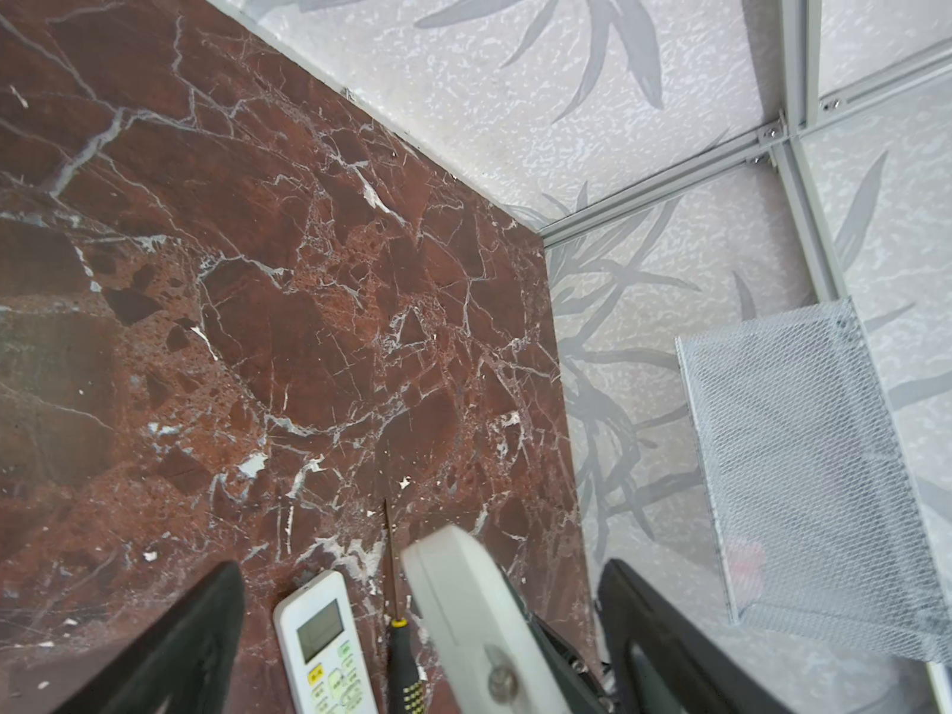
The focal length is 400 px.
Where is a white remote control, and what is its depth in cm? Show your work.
Location: (325, 667)
Endpoints: (284, 659), (358, 640)
Span in the image = sqrt((358 - 284)**2 + (659 - 640)**2) = 76 px
Actual span ~ 5.9 cm
Distance from the camera = focal length * actual span / span in the image = 400 * 5.9 / 76 = 31.1 cm
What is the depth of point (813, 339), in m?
0.46
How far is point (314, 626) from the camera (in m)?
0.29
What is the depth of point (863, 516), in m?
0.47
